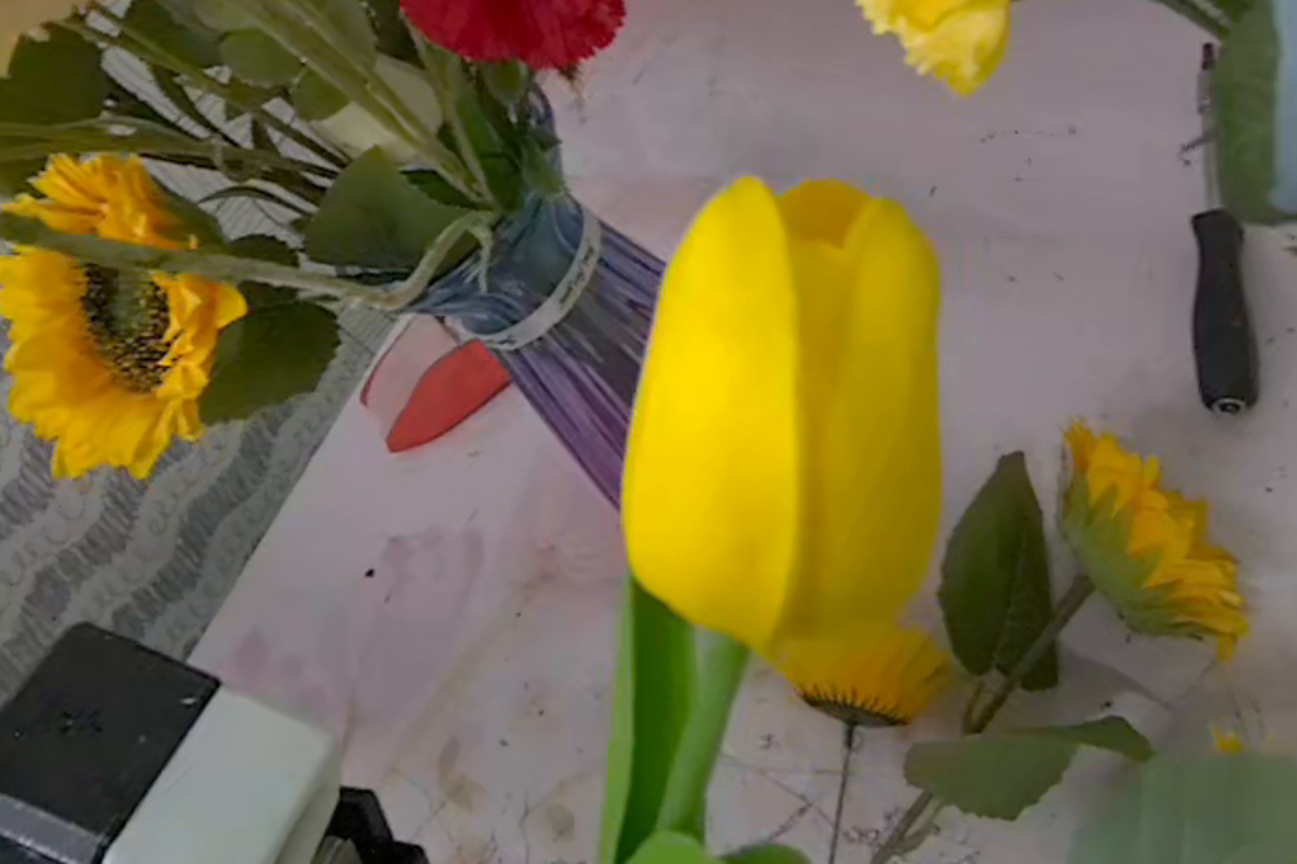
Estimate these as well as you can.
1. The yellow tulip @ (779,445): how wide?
The yellow tulip @ (779,445): about 0.031 m.
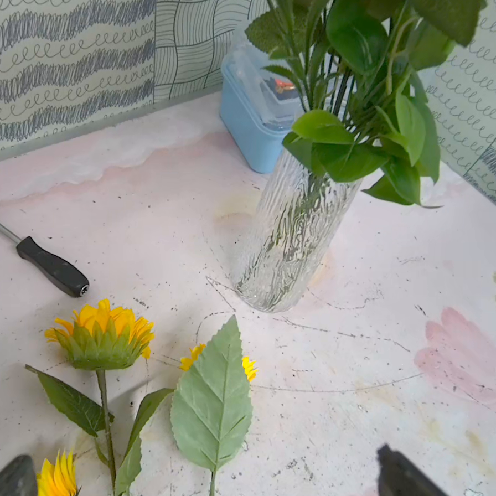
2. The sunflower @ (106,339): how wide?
The sunflower @ (106,339): about 0.070 m.
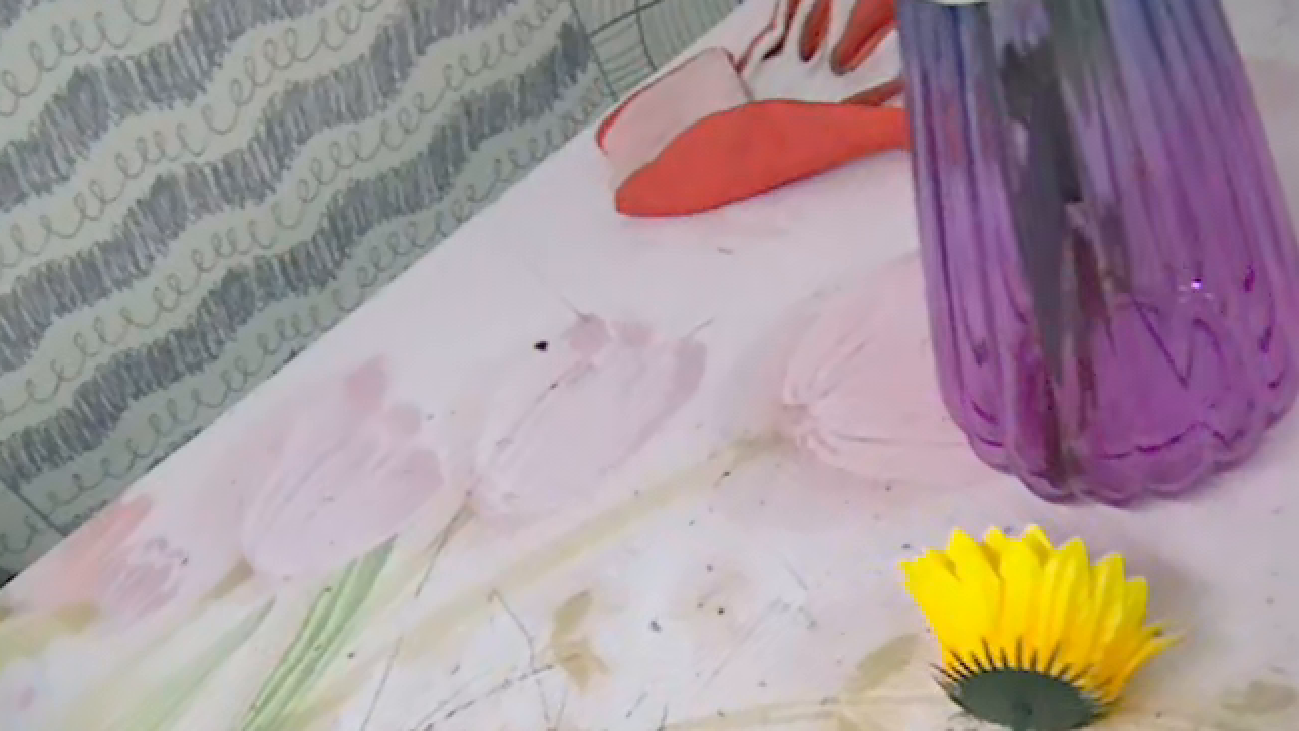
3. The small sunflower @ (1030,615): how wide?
The small sunflower @ (1030,615): about 0.055 m.
